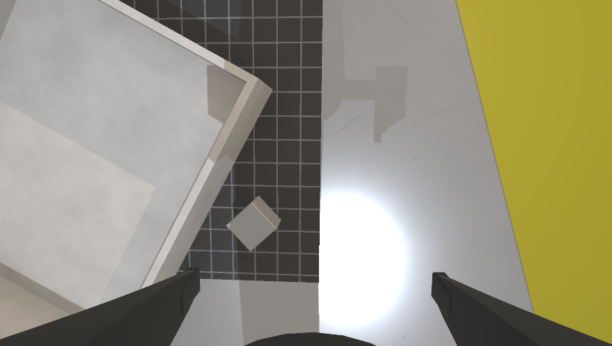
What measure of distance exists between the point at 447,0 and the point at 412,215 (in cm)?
19.0

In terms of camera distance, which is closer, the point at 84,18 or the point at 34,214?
the point at 84,18

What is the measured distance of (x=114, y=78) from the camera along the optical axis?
1.031 ft

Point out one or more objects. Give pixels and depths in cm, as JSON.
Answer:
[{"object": "bin", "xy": [106, 152], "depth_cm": 32.3}, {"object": "cube", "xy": [254, 223], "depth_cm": 29.3}]

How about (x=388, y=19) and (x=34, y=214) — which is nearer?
(x=388, y=19)

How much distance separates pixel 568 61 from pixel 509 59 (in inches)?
7.56

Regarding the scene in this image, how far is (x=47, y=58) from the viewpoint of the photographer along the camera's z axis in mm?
316

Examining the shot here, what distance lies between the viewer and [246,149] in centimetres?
31.8

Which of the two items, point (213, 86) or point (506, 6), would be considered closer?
point (213, 86)

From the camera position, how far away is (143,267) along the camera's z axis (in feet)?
1.097

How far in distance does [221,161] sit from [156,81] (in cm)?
11.0

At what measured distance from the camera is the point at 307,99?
309 mm

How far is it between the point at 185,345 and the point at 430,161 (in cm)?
30.1

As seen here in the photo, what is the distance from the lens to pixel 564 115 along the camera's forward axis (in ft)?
3.871

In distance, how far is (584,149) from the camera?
118.9 cm

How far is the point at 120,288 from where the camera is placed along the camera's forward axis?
0.338 m

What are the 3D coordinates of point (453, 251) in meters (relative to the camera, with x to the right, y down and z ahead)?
(0.137, 0.073, 0.317)

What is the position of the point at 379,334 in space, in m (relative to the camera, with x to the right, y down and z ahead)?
(0.072, 0.157, 0.331)
